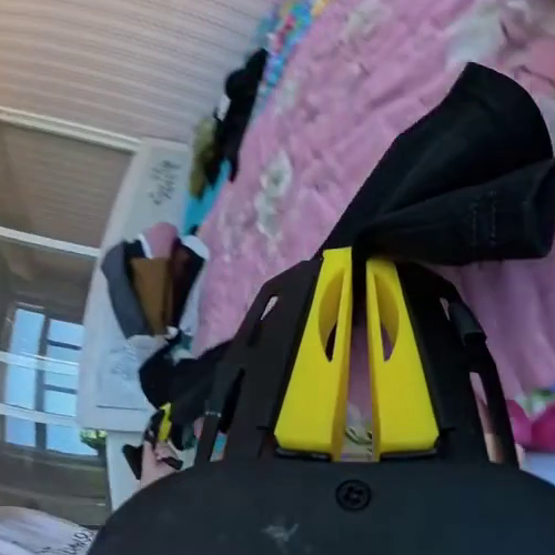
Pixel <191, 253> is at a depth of 1.094 m.
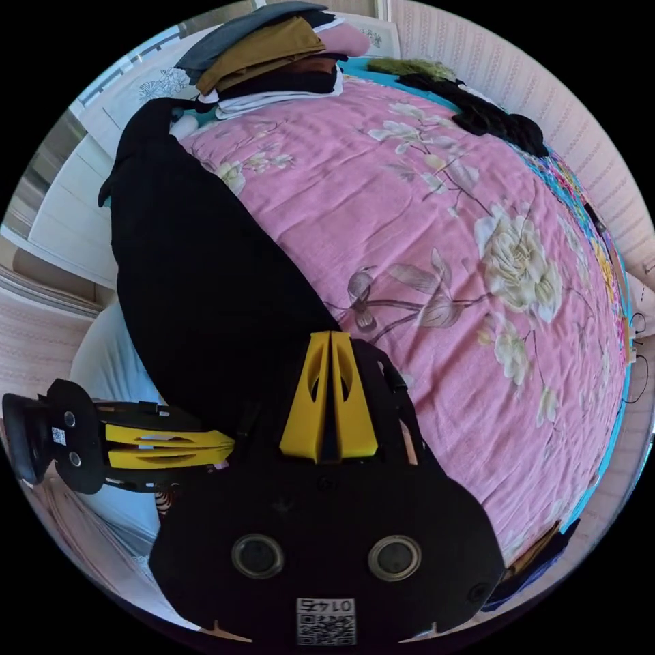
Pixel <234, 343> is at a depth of 0.151 m.
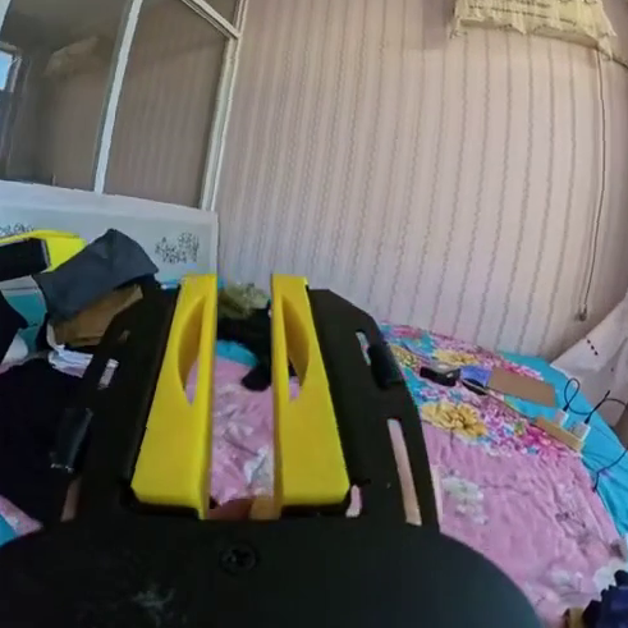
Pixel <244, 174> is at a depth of 2.338 m.
